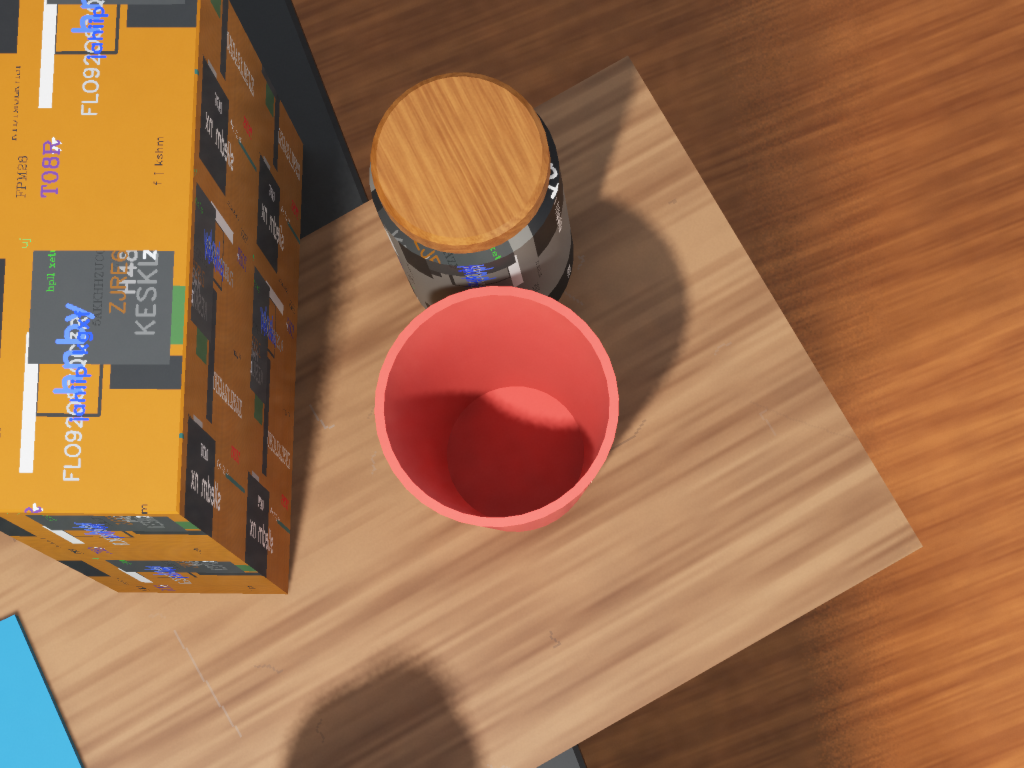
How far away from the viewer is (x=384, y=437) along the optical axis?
2.836 ft

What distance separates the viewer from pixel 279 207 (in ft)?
3.064

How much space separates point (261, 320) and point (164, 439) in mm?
145

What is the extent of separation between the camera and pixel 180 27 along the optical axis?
0.779 m

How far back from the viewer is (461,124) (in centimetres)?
84.5

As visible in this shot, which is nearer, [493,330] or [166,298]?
[166,298]

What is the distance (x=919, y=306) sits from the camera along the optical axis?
5.470 feet

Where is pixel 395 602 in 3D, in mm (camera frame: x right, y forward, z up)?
(-42, 958, -78)

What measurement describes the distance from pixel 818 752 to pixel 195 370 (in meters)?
0.917

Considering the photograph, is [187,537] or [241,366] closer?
[187,537]

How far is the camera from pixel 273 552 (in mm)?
925

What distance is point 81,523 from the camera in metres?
0.777

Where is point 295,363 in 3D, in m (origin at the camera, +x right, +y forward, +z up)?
(-0.079, 0.974, 0.007)

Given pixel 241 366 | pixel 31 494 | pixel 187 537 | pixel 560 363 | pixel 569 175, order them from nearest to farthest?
pixel 31 494, pixel 187 537, pixel 241 366, pixel 560 363, pixel 569 175

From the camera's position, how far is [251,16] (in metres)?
1.002

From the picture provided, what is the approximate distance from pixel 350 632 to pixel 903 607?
2.429 ft

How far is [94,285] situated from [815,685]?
3.077 ft
